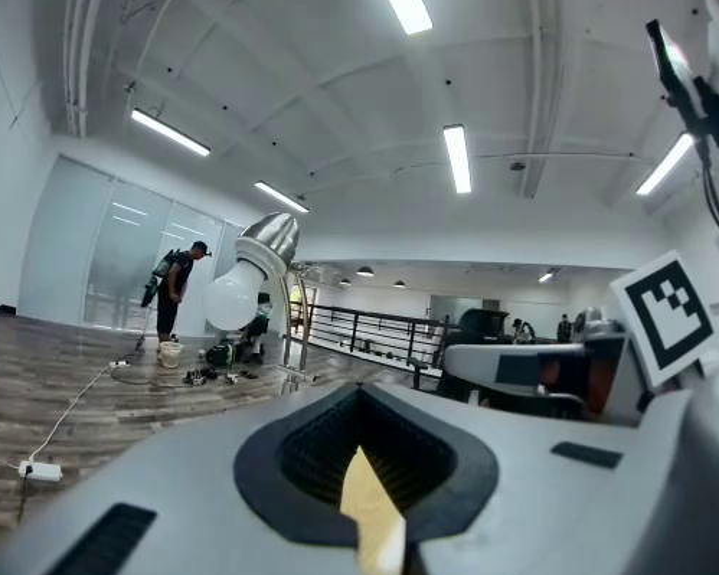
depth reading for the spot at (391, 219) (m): 4.4
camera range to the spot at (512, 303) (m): 6.0
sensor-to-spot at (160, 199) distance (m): 2.8
